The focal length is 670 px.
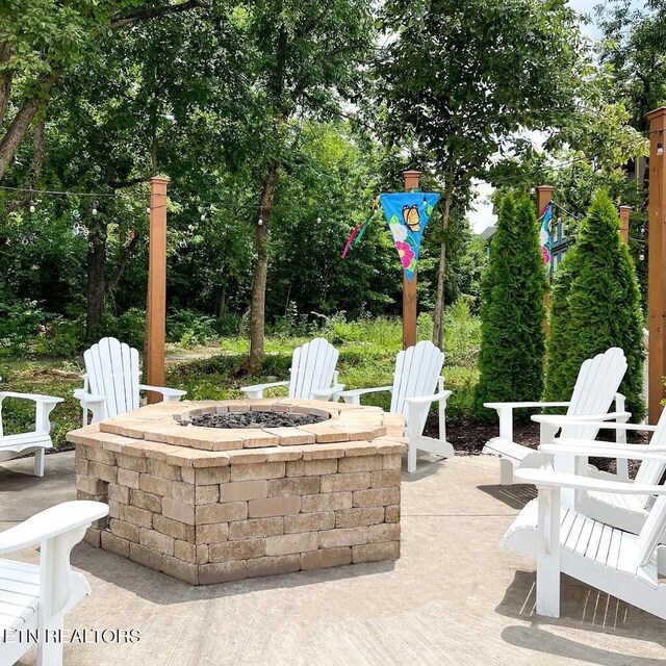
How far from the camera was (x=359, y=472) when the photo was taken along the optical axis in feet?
9.82

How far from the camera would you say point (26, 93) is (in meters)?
6.54

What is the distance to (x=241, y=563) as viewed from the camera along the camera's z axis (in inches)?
110

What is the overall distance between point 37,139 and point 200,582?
7336mm

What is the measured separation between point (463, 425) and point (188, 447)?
4.04m

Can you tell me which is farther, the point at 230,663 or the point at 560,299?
the point at 560,299

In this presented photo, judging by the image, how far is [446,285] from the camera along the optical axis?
49.8ft

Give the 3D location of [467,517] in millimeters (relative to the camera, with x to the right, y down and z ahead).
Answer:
(746, 1023, 3697)

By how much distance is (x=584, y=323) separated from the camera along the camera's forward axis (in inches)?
215

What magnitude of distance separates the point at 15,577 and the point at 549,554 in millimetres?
1766

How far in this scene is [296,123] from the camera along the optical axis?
10.3 metres

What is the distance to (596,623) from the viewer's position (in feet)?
7.83

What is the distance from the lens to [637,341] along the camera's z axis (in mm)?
5395

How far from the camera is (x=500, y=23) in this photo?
6926 mm

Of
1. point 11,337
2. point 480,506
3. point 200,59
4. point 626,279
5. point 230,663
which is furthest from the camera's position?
point 11,337

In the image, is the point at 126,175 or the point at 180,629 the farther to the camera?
the point at 126,175

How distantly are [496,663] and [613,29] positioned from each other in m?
15.9

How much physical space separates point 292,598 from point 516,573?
0.99m

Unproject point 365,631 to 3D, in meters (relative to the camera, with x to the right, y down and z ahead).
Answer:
(0.11, 1.02, 2.29)

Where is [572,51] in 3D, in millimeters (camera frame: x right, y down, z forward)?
(2695, -3162, 7500)

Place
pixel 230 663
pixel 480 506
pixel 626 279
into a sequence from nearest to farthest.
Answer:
1. pixel 230 663
2. pixel 480 506
3. pixel 626 279

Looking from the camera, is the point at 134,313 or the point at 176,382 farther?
the point at 134,313

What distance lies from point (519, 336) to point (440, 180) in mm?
2465
